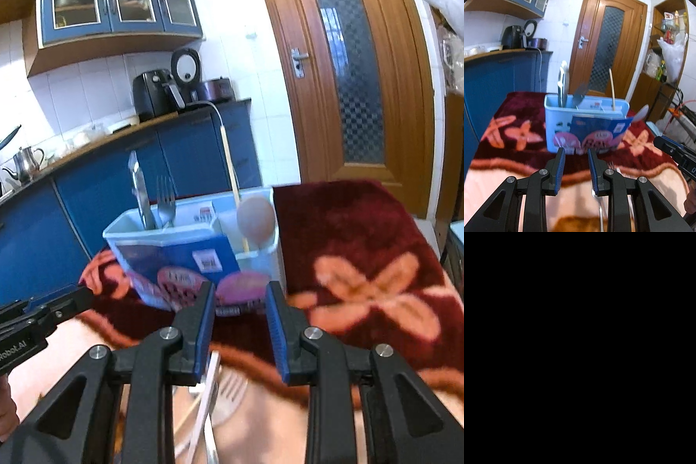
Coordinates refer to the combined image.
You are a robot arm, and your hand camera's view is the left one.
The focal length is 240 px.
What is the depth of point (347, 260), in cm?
27.5
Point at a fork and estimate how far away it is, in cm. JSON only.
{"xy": [165, 203], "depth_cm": 26.7}
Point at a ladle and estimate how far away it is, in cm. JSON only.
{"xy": [256, 220], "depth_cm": 16.8}
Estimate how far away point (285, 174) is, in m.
1.573
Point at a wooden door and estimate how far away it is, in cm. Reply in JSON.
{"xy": [351, 74], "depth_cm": 99.1}
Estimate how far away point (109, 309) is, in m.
0.284
